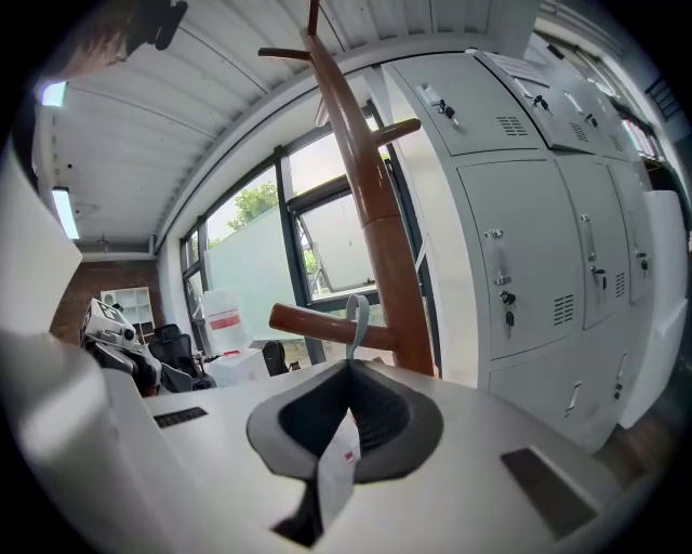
[INFO] Euclidean distance the point at column 438, row 245 to the peg @ column 318, row 325: 0.57 m.
[INFO] closer one (the peg @ column 318, row 325, the point at column 301, row 304): The peg @ column 318, row 325.
[INFO] the point at column 438, row 245/the point at column 213, row 203 farther from lens: The point at column 213, row 203.
[INFO] range the point at column 295, row 318 to the point at column 213, row 203: 2.72 m.
[INFO] depth of the point at column 245, row 196: 1.60 m.
[INFO] straight-line distance the point at column 301, row 304 to the point at column 439, row 231: 1.09 m.
[INFO] the point at column 263, row 242 depth from viewpoint: 1.48 m.
[INFO] measured depth of the point at column 439, row 231: 0.47 m.
